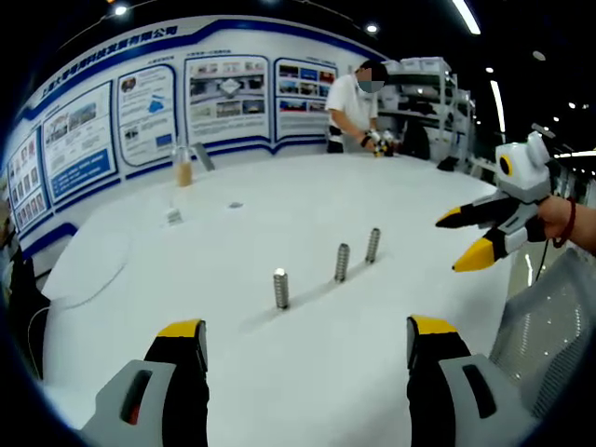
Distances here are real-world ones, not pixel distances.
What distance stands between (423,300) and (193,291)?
12.84 inches

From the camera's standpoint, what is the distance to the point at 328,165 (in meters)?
0.958

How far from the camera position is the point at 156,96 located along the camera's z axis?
4.027ft

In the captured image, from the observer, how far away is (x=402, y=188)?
655 mm

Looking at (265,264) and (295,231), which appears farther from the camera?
(295,231)

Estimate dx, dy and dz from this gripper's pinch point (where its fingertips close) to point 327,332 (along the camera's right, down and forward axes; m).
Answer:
(0.024, 0.058, 0.081)

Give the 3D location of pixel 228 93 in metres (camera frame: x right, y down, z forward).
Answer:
(-0.792, -1.435, 1.643)

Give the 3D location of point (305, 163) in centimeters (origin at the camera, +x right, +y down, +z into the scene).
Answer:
(1.6, -33.9, 99.8)

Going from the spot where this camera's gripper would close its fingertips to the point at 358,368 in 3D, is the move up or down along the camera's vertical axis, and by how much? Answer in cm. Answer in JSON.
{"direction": "down", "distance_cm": 8.1}

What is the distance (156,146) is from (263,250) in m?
2.043

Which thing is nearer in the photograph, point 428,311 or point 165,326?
point 165,326

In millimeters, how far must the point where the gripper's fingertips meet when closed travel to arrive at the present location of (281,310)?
122

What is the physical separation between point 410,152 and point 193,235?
255.4 cm

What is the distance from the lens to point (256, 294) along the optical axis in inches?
9.74

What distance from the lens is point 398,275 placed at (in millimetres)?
273

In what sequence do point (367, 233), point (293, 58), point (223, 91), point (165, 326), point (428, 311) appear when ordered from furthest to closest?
point (293, 58)
point (223, 91)
point (367, 233)
point (428, 311)
point (165, 326)

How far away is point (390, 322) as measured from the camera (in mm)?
201

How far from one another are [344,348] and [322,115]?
9.035 feet

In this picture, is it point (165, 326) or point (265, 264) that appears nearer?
point (165, 326)

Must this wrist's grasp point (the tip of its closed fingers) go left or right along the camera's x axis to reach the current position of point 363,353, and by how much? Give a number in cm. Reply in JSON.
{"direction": "right", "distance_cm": 6.0}

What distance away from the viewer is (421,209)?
1.627 ft

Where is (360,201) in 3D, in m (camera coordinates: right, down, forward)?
(0.161, -0.073, 0.529)

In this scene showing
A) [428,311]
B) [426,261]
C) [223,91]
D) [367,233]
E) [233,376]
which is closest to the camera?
[233,376]

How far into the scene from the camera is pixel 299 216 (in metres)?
0.448

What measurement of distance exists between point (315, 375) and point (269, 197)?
476 millimetres

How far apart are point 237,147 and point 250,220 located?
1917 millimetres

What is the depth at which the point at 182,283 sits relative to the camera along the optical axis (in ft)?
0.839
